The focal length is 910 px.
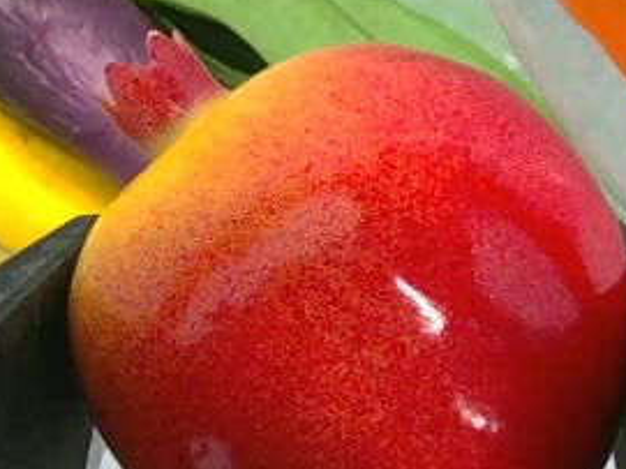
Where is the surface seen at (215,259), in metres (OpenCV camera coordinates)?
(-0.010, 0.003, 0.099)

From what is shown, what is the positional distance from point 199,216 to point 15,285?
1.14 inches

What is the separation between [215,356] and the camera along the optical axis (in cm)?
9.8

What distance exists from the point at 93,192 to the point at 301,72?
0.429 feet

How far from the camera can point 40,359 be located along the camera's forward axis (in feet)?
0.380

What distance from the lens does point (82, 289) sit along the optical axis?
114 mm

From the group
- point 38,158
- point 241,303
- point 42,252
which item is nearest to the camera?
point 241,303

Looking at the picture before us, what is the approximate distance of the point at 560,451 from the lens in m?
0.102

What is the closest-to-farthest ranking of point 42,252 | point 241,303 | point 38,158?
point 241,303 < point 42,252 < point 38,158

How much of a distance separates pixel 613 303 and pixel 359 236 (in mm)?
35

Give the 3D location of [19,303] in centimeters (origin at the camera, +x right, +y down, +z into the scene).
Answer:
(-3.4, 0.8, 10.9)

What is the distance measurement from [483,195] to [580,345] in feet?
0.068

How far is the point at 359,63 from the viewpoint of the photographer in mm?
112

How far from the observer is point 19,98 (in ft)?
0.735

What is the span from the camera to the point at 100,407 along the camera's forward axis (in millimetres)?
111

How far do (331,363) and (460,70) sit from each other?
43mm

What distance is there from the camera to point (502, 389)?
0.320ft

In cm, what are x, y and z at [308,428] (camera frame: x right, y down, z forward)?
(0.0, 2.0, 9.6)

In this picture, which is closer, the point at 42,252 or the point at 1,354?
the point at 1,354

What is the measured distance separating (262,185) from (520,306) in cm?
3.1

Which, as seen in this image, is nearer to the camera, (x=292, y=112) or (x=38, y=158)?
(x=292, y=112)

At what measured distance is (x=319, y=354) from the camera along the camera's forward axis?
95 millimetres
